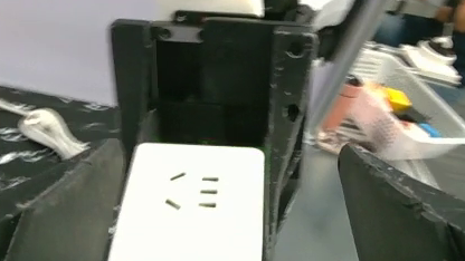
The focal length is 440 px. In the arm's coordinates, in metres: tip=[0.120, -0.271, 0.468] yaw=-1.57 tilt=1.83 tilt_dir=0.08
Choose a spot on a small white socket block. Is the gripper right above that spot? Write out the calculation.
Small white socket block: pixel (187, 240)
Going straight down, the gripper lands at: (200, 227)
Offset right in the picture ~ -0.004 m
Offset up in the picture ~ -0.005 m
Picture right, in the arm's axes = (cos(yaw), sin(yaw)) = (cos(-1.57), sin(-1.57)) = (0.001, -1.000)
Picture up, in the arm's axes = (-sin(yaw), cos(yaw)) = (1.000, 0.001)
Move = offset right * picture right + offset up * picture up = -0.004 * (0.001, -1.000) + (-0.005) * (1.000, 0.001) = (-0.005, 0.004) m
Target = tip + move = (0.120, -0.271) + (-0.005, 0.004) = (0.115, -0.267) m
Distance to move = sqrt((-0.005)**2 + 0.004**2) = 0.006 m
Lined up (within 0.02 m)? 0.006 < 0.02, so yes
